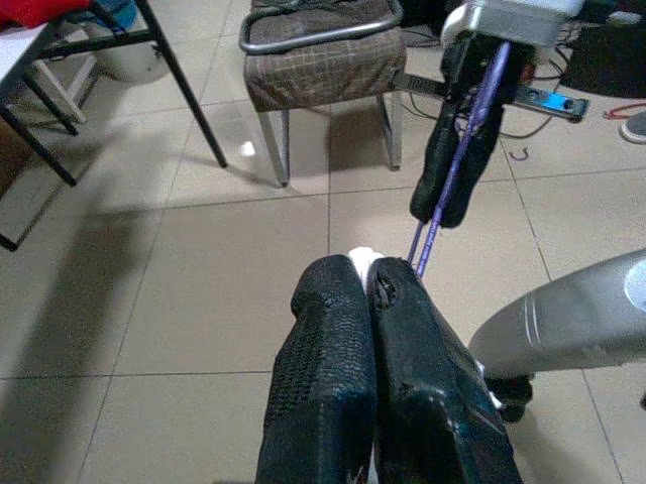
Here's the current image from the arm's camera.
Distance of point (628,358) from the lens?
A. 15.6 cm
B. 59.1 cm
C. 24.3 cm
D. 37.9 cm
D.
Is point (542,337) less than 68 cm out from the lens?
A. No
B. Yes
B.
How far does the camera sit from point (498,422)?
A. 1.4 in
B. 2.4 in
B.
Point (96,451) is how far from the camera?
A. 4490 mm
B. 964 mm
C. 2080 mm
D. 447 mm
B.
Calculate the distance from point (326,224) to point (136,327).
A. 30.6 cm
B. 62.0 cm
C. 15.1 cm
B.
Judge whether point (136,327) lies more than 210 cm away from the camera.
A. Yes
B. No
B.
